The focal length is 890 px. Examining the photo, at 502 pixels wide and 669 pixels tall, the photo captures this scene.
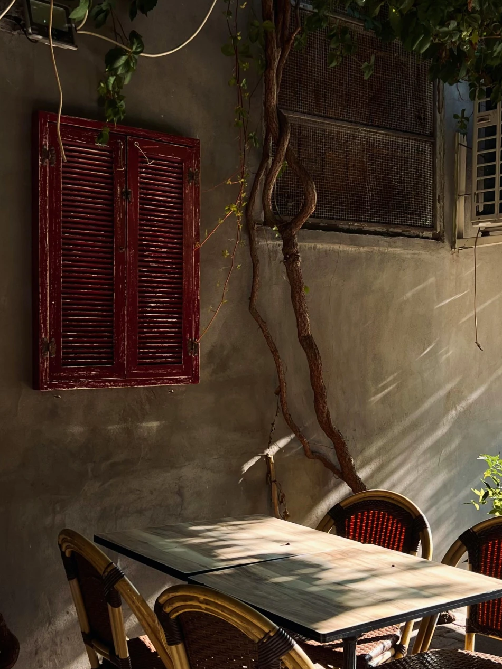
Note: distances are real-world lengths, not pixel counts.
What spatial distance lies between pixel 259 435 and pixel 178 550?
1501 millimetres

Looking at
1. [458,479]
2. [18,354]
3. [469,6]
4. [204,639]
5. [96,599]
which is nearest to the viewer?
[204,639]

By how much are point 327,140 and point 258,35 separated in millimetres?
767

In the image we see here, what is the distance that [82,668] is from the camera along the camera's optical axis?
4.16 metres

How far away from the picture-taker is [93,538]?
4.01 meters

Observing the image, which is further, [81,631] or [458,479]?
[458,479]

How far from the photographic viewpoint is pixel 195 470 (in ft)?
15.0

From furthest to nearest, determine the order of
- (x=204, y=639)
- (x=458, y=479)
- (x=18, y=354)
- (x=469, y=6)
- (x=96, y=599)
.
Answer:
(x=458, y=479) → (x=469, y=6) → (x=18, y=354) → (x=96, y=599) → (x=204, y=639)

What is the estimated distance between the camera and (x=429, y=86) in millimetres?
5769

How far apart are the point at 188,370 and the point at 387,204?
1.84 m

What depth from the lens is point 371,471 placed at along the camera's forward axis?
17.9ft

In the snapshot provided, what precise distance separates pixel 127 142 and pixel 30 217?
614mm

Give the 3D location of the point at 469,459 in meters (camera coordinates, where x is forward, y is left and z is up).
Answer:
(6.12, -1.51, -0.86)

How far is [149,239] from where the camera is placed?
4376mm

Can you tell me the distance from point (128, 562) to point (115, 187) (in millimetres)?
1813

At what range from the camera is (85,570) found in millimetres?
3219

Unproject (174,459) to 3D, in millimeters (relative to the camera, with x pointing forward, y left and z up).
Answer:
(4494, 383, -631)

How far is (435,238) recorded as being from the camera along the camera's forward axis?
582 cm

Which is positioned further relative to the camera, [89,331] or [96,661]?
[89,331]

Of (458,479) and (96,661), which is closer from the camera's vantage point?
(96,661)

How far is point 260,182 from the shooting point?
4.86 meters

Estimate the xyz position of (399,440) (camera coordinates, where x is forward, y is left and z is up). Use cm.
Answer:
(561, -94, -67)

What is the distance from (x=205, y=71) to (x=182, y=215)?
782mm
